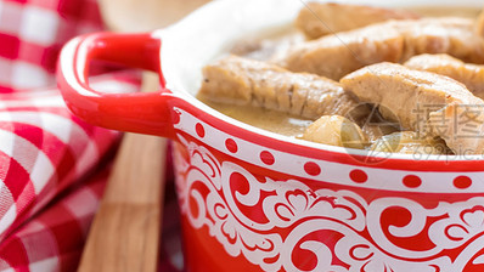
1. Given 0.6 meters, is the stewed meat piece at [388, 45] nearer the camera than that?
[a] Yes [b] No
a
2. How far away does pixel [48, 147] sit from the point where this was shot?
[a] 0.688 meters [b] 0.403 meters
b
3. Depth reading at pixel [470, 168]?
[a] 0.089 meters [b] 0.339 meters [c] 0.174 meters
b
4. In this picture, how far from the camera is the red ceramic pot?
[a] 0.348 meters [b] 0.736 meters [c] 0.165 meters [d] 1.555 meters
a
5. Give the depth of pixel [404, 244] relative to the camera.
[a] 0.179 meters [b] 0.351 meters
b
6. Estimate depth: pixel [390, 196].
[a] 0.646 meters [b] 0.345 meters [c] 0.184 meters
b
